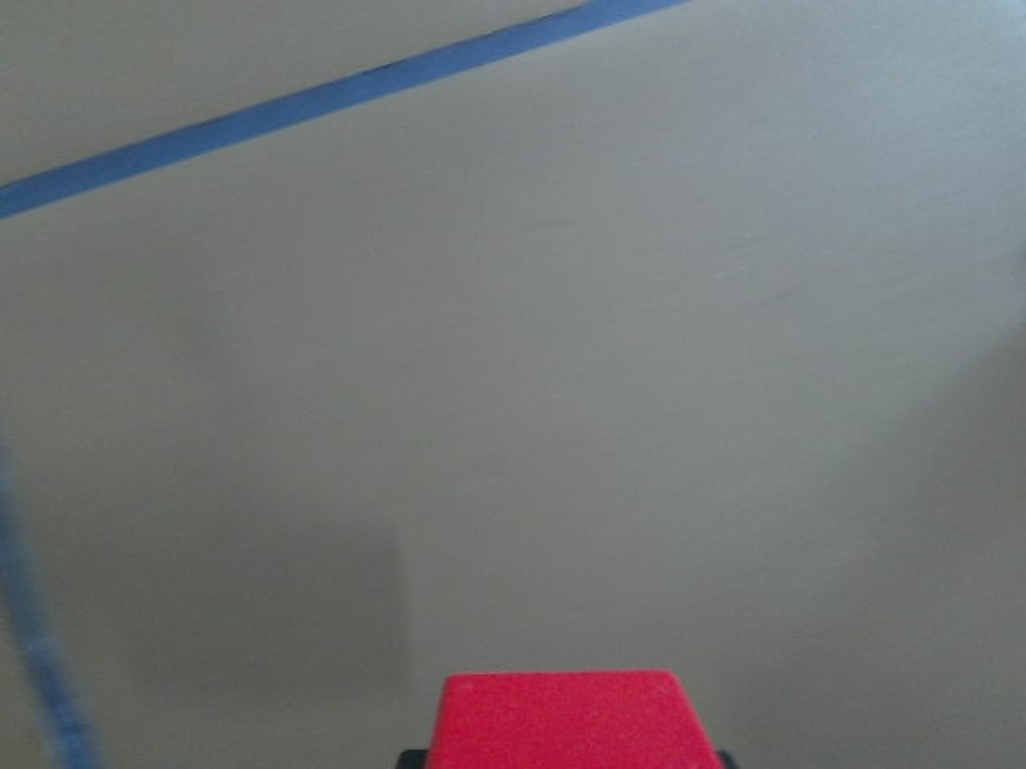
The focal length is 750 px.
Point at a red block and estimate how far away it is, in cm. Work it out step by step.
Location: (618, 720)
Edges: (438, 719), (696, 719)
Size in pixels = 696 − 438 = 258 px
Real size ≈ 4.7 cm
Distance = focal length × real size ÷ size in pixels = 750 × 4.7 ÷ 258 = 13.7 cm
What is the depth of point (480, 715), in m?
0.135
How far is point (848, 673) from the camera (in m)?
0.261
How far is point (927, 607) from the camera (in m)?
0.266
